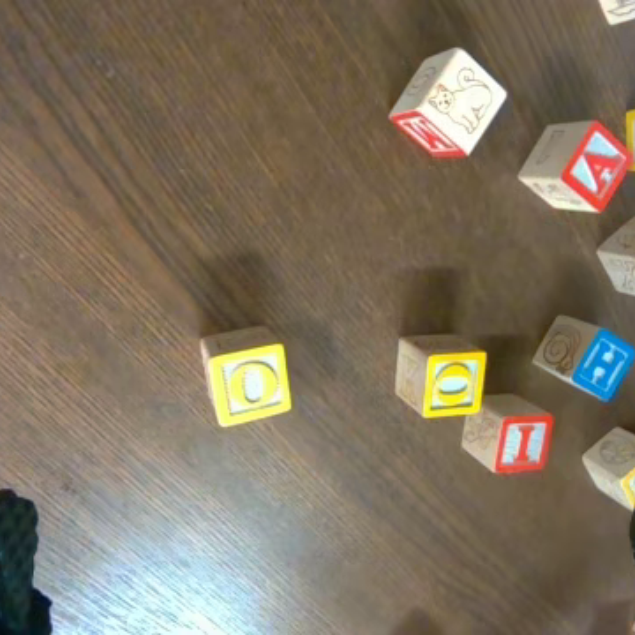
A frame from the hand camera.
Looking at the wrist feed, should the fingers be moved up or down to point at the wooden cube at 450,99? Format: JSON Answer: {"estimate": "up"}
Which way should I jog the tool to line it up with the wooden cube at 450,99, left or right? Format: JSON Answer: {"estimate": "right"}
